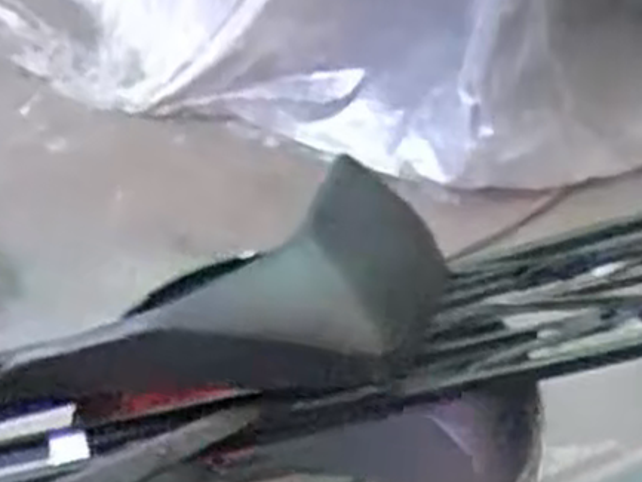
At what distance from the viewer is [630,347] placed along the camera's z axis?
0.766 metres

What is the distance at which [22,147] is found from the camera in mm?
1490

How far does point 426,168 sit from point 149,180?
1.115 ft

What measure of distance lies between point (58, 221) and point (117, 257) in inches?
5.14

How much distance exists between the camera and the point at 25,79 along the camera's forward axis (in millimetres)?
1511

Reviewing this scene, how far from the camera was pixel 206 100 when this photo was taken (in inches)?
56.40

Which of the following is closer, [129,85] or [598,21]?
[598,21]

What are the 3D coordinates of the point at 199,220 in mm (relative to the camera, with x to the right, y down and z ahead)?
(-147, -25, 1393)

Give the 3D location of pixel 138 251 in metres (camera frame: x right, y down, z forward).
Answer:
(-0.216, 0.012, 1.366)

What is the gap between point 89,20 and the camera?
5.187 ft

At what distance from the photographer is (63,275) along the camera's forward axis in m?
1.428

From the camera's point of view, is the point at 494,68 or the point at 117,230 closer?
the point at 494,68

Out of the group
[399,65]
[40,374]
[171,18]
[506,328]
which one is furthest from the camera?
[171,18]

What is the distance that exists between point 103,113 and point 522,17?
1.828ft

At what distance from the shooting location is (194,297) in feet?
2.228

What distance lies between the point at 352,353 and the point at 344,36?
2.612 ft

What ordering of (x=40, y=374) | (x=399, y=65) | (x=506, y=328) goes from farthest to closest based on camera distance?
(x=399, y=65) → (x=506, y=328) → (x=40, y=374)

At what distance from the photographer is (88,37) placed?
1.531 meters

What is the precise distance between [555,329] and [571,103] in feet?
2.451

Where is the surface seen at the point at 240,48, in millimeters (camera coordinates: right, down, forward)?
(-102, -245, 1461)

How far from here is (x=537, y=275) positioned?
0.806m

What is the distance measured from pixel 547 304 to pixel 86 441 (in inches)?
12.67

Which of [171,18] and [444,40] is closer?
[444,40]
